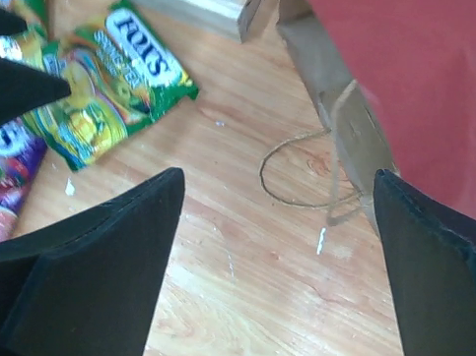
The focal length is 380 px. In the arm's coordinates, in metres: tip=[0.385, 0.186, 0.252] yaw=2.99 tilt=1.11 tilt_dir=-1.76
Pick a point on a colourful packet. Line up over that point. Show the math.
Colourful packet: pixel (126, 79)
Going straight down, the gripper lands at: (267, 206)
Gap right in the picture ~ -0.142 m
Gap up in the picture ~ 0.121 m
Picture right, in the arm's axes = (cos(yaw), sin(yaw)) = (cos(2.99), sin(2.99)) = (-0.989, 0.151)
Picture up, in the arm's axes = (-sin(yaw), cos(yaw)) = (-0.151, -0.989)
Move = gap right * picture right + gap up * picture up = -0.142 * (-0.989, 0.151) + 0.121 * (-0.151, -0.989) = (0.122, -0.141) m
Goal = tip + move = (0.385, 0.186) + (0.122, -0.141) = (0.507, 0.045) m
Length of the move = sqrt(0.122**2 + (-0.141)**2) = 0.186 m
Lined up to begin with (within 0.02 m)? 0.186 >= 0.02, so no
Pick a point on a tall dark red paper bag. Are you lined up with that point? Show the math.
Tall dark red paper bag: pixel (464, 10)
Going straight down, the gripper lands at: (267, 206)
Gap right in the picture ~ 0.146 m
Gap up in the picture ~ 0.143 m
Picture right, in the arm's axes = (cos(yaw), sin(yaw)) = (cos(2.99), sin(2.99)) = (-0.989, 0.151)
Picture up, in the arm's axes = (-sin(yaw), cos(yaw)) = (-0.151, -0.989)
Move = gap right * picture right + gap up * picture up = 0.146 * (-0.989, 0.151) + 0.143 * (-0.151, -0.989) = (-0.166, -0.119) m
Goal = tip + move = (0.385, 0.186) + (-0.166, -0.119) = (0.219, 0.067) m
Length of the move = sqrt((-0.166)**2 + (-0.119)**2) = 0.204 m
Lined up (within 0.02 m)? 0.204 >= 0.02, so no
